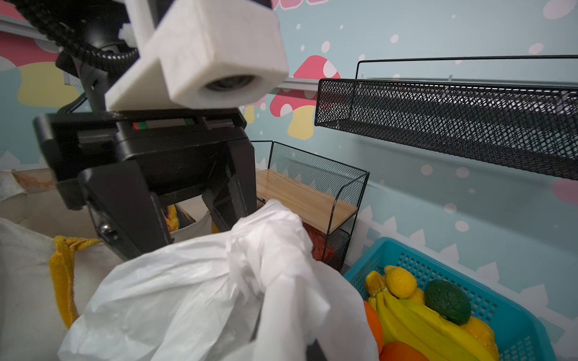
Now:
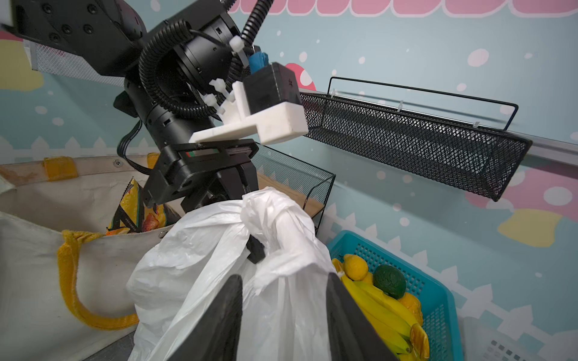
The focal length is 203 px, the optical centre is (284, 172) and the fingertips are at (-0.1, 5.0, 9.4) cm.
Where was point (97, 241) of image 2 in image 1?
[93, 248]
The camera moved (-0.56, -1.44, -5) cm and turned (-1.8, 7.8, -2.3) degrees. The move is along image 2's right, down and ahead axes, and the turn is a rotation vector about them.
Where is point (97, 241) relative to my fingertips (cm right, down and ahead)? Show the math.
In image 1: (93, 248)
Lens distortion: small
With the camera's turn undone = (93, 248) rotated by (1.8, -7.8, 2.3) degrees = (32, 243)
Shift in x = 32 - 97 = -65 px
Pixels from centre = 32 - 284 = -252 px
Depth = (focal length · move right - pixels from centre · move ahead) / shift = (203 · (-0.56) - (-252) · (-5)) / (-65) = (-113.68 - 1260) / (-65) = -1373.68 / (-65) = 21.1 cm
Right of the camera ≈ -19.5 cm
Down from the camera ≈ 6.7 cm
From the fingertips = (right, down, depth) - fingertips = (-19.5, 6.7, 21.1) - (-0.1, 5.0, 9.4) = (-19.4, 1.7, 11.7) cm
If I closed now, would that point be between the fingertips? no
